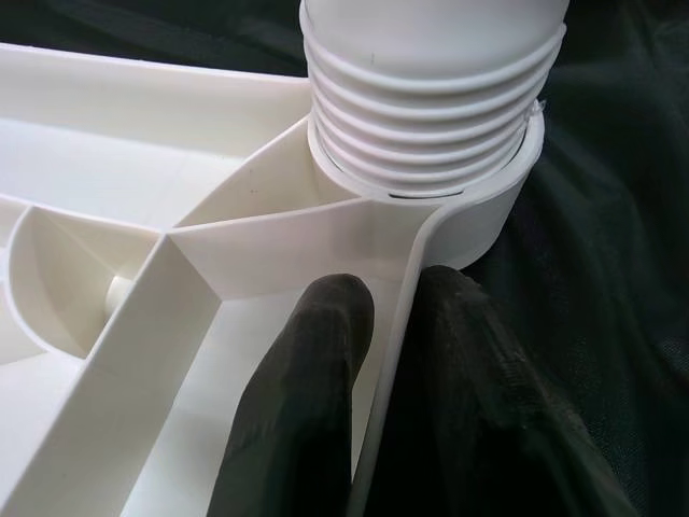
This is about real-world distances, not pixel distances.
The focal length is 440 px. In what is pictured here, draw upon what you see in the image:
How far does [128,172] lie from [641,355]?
0.191 meters

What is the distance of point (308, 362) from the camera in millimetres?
63

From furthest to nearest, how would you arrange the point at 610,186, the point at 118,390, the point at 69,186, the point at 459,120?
the point at 69,186 > the point at 610,186 > the point at 118,390 > the point at 459,120

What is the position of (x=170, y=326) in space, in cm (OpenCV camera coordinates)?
(-5.0, 2.0, 12.3)

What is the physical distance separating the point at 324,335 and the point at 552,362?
0.236 feet

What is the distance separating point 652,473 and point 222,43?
231 mm

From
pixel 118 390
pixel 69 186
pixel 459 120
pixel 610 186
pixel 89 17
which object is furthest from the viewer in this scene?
pixel 89 17

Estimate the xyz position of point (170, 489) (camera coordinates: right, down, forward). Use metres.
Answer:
(-0.047, 0.062, 0.115)

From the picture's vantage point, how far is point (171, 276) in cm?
12.2

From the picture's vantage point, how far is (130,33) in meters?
0.232

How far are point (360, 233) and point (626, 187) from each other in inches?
3.53

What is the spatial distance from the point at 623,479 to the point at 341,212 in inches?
3.43

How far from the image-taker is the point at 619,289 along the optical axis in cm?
11.8

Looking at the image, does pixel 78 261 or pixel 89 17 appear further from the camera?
pixel 89 17

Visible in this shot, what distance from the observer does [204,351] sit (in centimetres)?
13.6

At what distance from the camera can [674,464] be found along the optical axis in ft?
0.317

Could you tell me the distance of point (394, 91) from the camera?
0.251 ft

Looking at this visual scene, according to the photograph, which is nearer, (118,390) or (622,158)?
(118,390)

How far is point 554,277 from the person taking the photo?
0.123 m

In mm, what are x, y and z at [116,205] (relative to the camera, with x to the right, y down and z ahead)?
(-92, -20, 172)

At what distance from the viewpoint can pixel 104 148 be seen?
194 mm

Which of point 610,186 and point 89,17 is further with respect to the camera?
point 89,17
